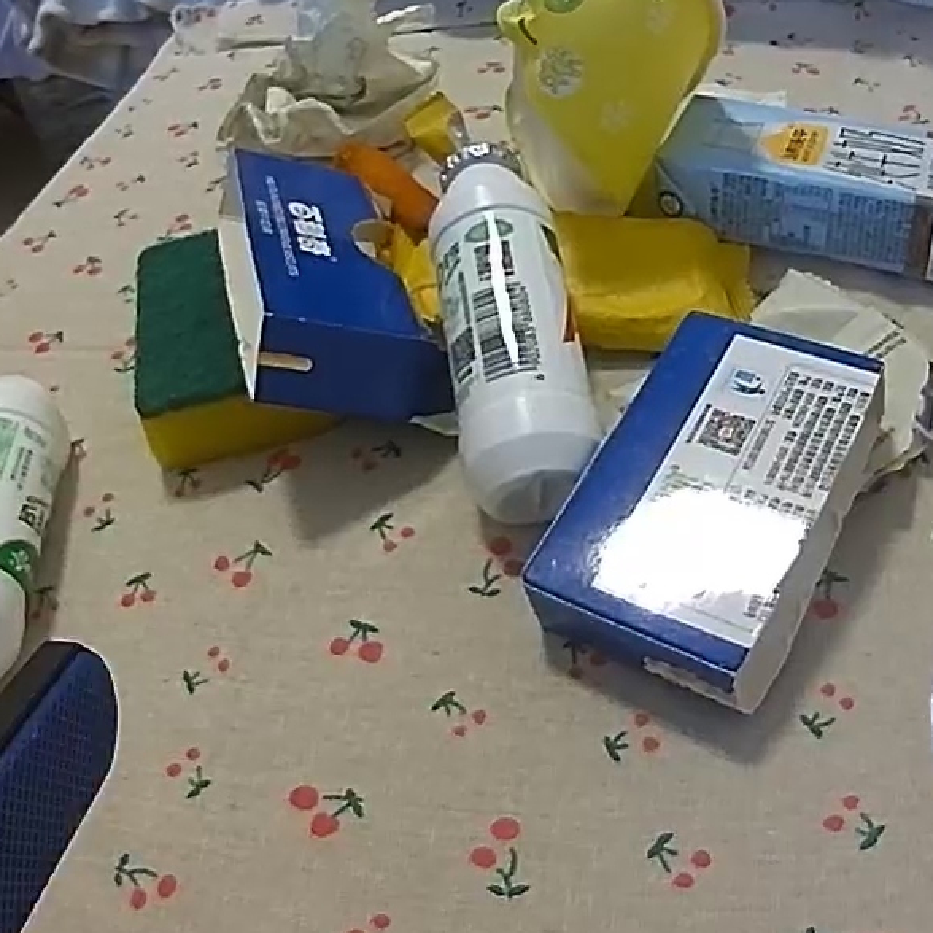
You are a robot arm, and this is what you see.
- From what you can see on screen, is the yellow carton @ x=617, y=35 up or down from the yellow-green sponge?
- up
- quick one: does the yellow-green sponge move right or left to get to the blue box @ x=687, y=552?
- right
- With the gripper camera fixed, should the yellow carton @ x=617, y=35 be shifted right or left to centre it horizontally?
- left
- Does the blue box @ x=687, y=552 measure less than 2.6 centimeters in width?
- no
